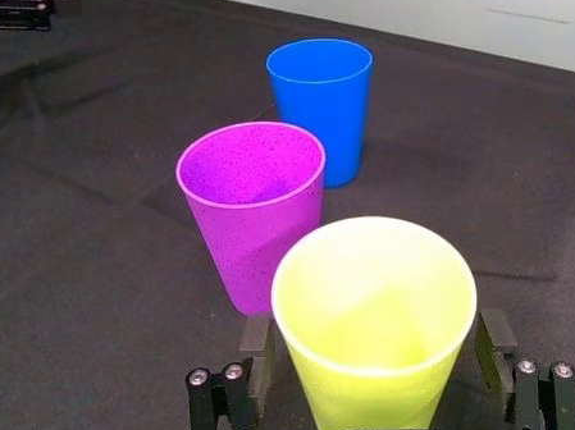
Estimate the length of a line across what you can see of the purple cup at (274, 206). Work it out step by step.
True size ≈ 5.5 cm
Opposite edges: (204, 238), (321, 186)
Size in pixels = sqrt((321 - 204)^2 + (238 - 186)^2) = 128 px
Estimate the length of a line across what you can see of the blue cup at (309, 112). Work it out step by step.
True size ≈ 5.2 cm
Opposite edges: (279, 112), (365, 112)
Size in pixels = 365 - 279 = 86 px
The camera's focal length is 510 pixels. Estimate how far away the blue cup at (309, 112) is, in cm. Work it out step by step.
Distance from the camera = focal length * true size / size in pixels = 510 * 5.2 / 86 = 30.8 cm
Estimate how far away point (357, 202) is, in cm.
31.9
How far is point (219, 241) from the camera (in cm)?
20.8
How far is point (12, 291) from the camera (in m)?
0.27
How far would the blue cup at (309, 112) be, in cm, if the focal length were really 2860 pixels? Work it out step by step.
Distance from the camera = focal length * true size / size in pixels = 2860 * 5.2 / 86 = 172.9 cm
